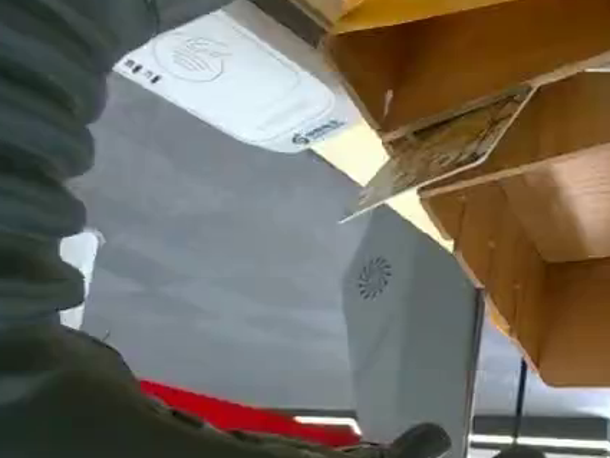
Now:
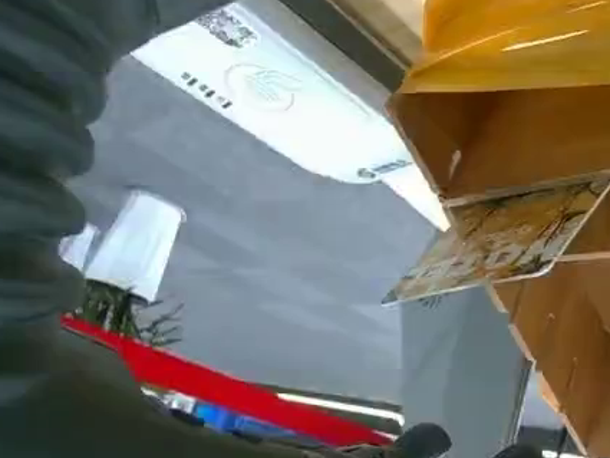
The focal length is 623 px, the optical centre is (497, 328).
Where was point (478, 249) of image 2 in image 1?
[420, 161]
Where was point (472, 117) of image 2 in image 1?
[399, 57]
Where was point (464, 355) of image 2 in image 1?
[412, 341]
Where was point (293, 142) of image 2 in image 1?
[226, 112]
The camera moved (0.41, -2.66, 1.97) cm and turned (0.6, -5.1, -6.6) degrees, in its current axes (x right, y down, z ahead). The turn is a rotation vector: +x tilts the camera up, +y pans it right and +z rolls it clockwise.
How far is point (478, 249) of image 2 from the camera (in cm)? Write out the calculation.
In image 1: (420, 161)
Lens distortion: small
Without the rotation = (420, 161) rotated by (-0.6, 5.1, 6.6) degrees = (495, 164)
Shift in y = 164 - 249 = -85 px
Pixels from centre = 164 - 328 = -164 px
Depth = (focal length * move down - pixels from centre * move ahead) / shift = (623 * (-2.66) - (-164) * 1.97) / (-85) = (-1657.18 - (-323.08)) / (-85) = -1334.1 / (-85) = 15.7 cm
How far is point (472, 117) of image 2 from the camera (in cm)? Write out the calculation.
In image 1: (399, 57)
Lens distortion: small
Without the rotation = (399, 57) rotated by (-0.6, 5.1, 6.6) degrees = (486, 61)
Shift in y = 61 - 117 = -56 px
Pixels from centre = 61 - 328 = -267 px
Depth = (focal length * move down - pixels from centre * move ahead) / shift = (623 * (-2.66) - (-267) * 1.97) / (-56) = (-1657.18 - (-525.99)) / (-56) = -1131.19 / (-56) = 20.2 cm
